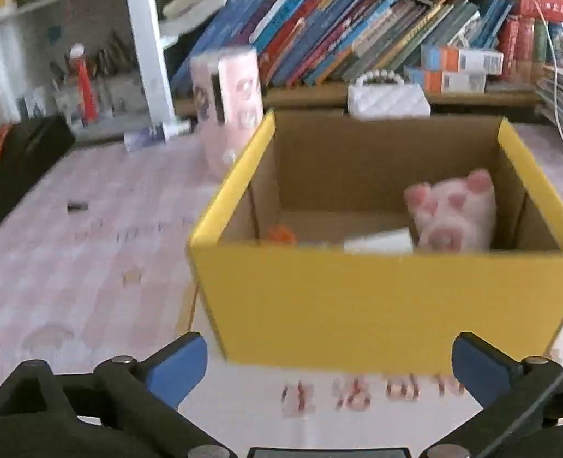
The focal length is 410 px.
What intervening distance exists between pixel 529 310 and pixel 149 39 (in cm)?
66.0

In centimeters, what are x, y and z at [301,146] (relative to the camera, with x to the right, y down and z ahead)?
(2.0, -8.6, 41.5)

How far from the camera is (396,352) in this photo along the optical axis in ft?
0.858

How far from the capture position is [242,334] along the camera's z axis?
0.910ft

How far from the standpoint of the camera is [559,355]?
0.262 m

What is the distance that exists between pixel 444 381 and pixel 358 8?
63.5cm

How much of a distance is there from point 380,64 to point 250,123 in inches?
13.55

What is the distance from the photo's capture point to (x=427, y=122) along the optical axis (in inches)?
14.60

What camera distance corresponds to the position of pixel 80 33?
87.2 centimetres

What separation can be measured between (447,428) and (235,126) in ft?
1.317

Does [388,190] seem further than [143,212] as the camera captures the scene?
No

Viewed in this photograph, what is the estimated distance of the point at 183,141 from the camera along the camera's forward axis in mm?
678

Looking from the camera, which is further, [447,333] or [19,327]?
[19,327]

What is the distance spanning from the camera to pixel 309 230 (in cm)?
43.5

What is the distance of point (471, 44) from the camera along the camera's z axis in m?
0.660

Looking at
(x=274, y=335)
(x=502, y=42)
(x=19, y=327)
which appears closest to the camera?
(x=274, y=335)

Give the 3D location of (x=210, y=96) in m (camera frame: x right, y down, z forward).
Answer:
(-0.087, -0.158, 0.467)
